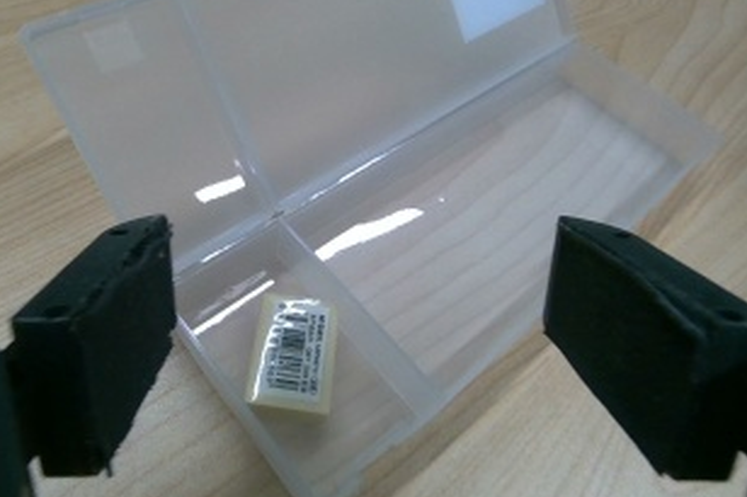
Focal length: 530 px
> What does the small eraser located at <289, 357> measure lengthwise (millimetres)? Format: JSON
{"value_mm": 32}
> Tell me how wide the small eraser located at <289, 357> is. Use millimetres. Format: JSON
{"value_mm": 22}
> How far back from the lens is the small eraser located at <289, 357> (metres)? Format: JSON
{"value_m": 0.147}
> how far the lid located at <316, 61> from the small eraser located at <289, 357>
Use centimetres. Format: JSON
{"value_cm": 9.1}
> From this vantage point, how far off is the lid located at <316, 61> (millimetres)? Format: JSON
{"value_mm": 167}
